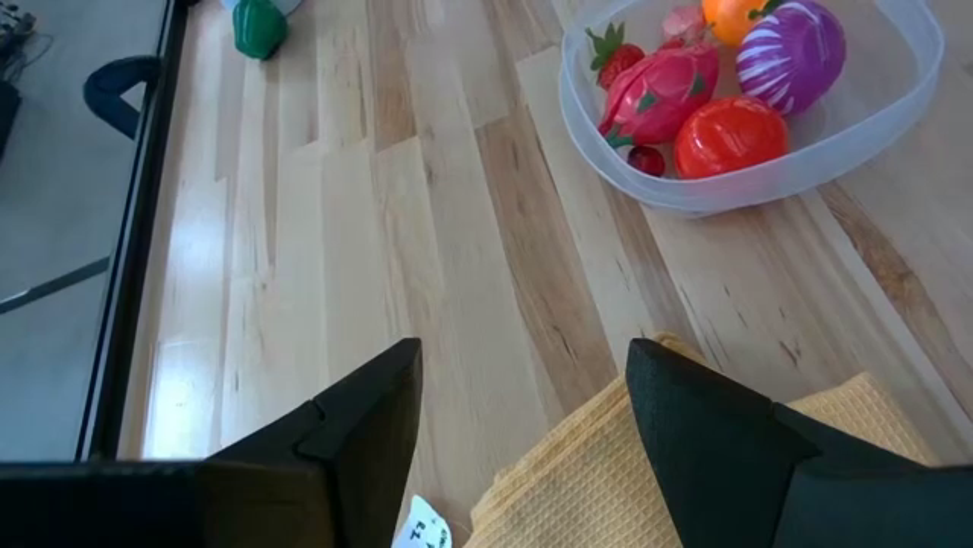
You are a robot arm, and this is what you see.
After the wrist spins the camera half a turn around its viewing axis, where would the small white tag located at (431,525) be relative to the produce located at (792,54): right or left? Right
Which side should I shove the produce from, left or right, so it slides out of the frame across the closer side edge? Left
